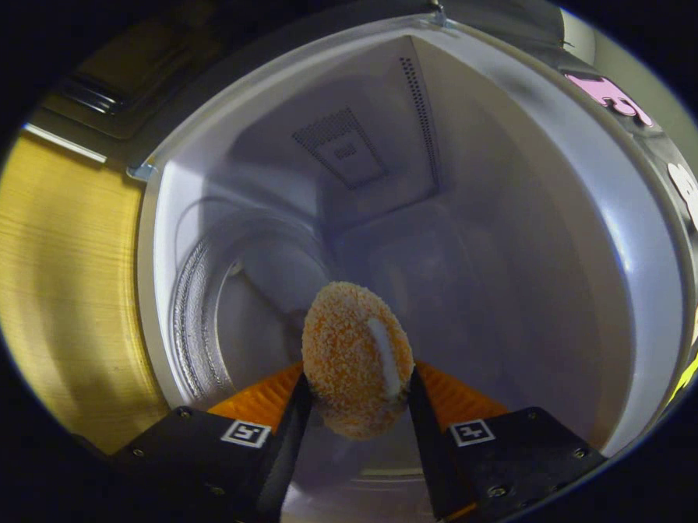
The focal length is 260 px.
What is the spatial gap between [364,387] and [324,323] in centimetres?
4.1

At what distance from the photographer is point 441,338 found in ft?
1.248

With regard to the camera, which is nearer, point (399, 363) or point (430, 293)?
point (399, 363)

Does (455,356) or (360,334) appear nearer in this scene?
(360,334)

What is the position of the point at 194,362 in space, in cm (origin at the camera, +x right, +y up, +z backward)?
(-8.4, -6.2, -10.5)

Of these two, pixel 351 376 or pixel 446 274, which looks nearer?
pixel 351 376

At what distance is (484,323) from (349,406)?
315 millimetres

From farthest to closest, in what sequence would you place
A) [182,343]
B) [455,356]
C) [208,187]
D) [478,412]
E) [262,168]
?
[455,356], [262,168], [208,187], [182,343], [478,412]

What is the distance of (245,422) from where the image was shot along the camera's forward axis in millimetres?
67

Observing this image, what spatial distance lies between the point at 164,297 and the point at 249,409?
77 millimetres

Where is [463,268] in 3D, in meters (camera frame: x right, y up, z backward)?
(0.178, -0.013, -0.356)

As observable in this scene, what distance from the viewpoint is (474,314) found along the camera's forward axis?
348 millimetres

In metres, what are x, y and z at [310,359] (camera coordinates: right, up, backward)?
(-0.020, -0.057, -0.117)

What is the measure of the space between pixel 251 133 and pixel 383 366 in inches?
6.96

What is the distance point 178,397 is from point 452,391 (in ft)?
0.454

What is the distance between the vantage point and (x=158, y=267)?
0.343ft

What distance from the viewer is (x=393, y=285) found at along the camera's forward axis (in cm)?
41.2

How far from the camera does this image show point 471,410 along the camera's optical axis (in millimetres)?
75

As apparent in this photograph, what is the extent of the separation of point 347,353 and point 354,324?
0.053 ft

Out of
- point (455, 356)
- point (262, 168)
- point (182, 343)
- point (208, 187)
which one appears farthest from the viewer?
point (455, 356)

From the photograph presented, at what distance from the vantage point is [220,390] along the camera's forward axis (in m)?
0.110

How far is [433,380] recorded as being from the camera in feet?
0.349

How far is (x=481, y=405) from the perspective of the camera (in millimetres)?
77
